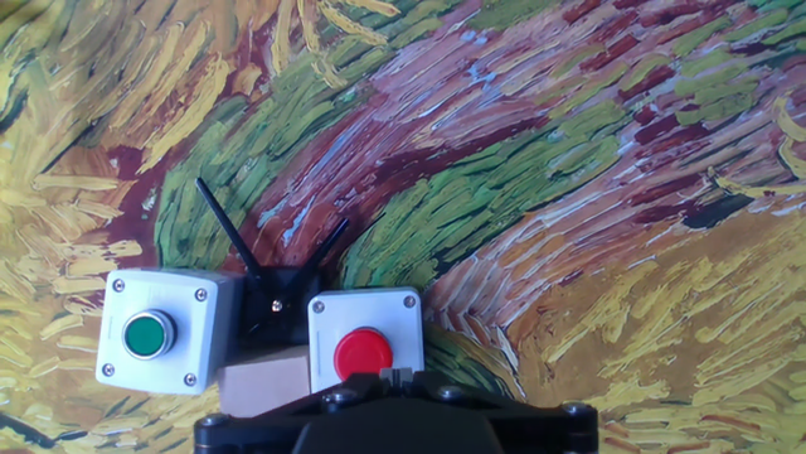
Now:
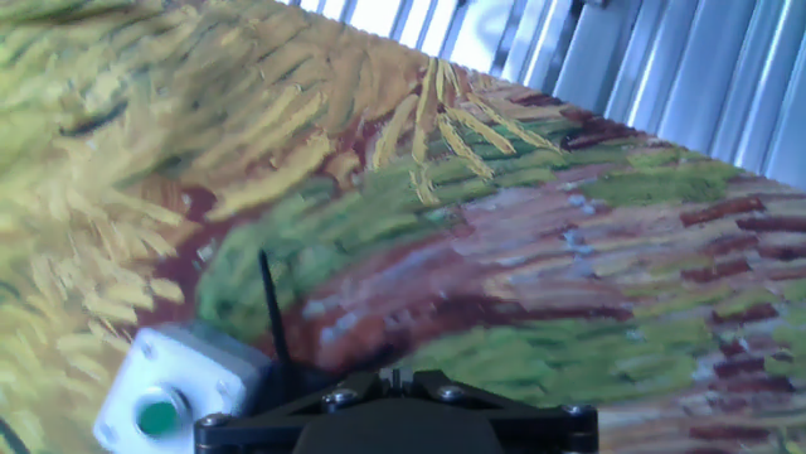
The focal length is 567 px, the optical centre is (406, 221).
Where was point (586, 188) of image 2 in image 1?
[473, 22]
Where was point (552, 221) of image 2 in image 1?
[453, 62]
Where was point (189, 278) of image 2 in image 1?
[143, 231]
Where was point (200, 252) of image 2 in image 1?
[145, 205]
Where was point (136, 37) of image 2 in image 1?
[13, 31]
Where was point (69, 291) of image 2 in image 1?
[36, 284]
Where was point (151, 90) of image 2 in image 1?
[44, 73]
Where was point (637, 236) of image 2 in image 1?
[531, 48]
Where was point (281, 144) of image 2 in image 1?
[183, 81]
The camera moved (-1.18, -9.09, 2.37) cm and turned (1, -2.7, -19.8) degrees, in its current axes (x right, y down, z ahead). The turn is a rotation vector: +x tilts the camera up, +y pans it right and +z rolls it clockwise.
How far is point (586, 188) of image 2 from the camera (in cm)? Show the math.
In image 1: (473, 22)
Lens distortion: small
Corrected for the turn = (473, 22) rotated by (-1, 2.7, 19.8) degrees = (562, 70)
Disparity in y = 70 − 188 = -118 px
Pixels from centre = 70 − 221 = -151 px
Depth = (focal length × move down − pixels from centre × move ahead) / disparity = (567 × (-9.09) − (-151) × 2.37) / (-118) = (-5154.03 − (-357.87)) / (-118) = -4796.16 / (-118) = 40.6 cm
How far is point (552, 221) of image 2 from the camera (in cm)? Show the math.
In image 1: (453, 62)
Lens distortion: small
Corrected for the turn = (453, 62) rotated by (-1, 2.7, 19.8) degrees = (529, 101)
Disparity in y = 101 − 221 = -120 px
Pixels from centre = 101 − 221 = -120 px
Depth = (focal length × move down − pixels from centre × move ahead) / disparity = (567 × (-9.09) − (-120) × 2.37) / (-120) = (-5154.03 − (-284.4)) / (-120) = -4869.63 / (-120) = 40.6 cm
